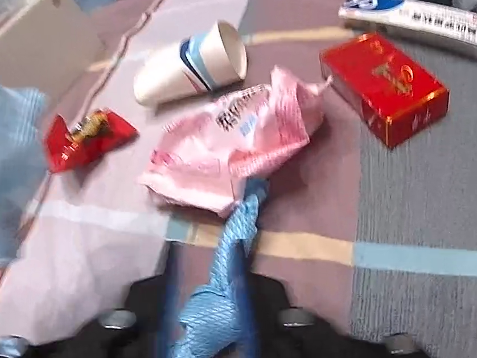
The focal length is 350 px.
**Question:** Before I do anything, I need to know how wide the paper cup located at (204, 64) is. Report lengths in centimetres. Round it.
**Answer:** My estimate is 5cm.

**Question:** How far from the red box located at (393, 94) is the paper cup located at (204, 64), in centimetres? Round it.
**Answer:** Best guess: 14cm.

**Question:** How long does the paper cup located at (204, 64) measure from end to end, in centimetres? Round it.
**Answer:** About 10cm, I think.

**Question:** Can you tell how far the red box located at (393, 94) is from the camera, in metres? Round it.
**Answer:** Somewhere near 0.20m.

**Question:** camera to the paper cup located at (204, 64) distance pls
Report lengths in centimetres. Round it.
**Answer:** It's about 27cm away.

